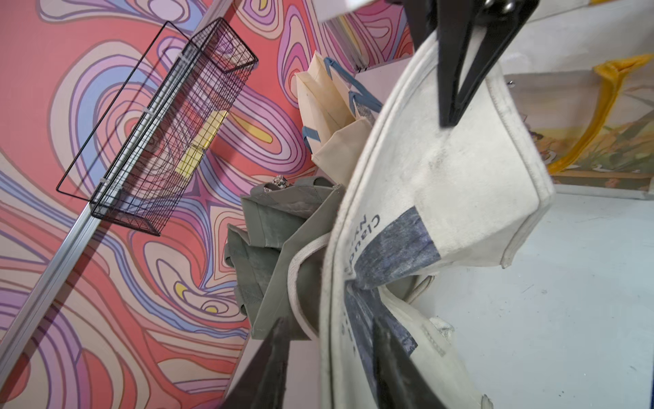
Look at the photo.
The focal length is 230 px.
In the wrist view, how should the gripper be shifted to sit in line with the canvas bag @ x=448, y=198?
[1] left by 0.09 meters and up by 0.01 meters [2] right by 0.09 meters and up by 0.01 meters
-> [2]
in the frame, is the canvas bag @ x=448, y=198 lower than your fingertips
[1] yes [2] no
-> [2]
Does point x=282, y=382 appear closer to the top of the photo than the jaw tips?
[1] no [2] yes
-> [1]
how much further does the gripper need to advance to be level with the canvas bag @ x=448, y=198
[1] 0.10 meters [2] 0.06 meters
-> [1]
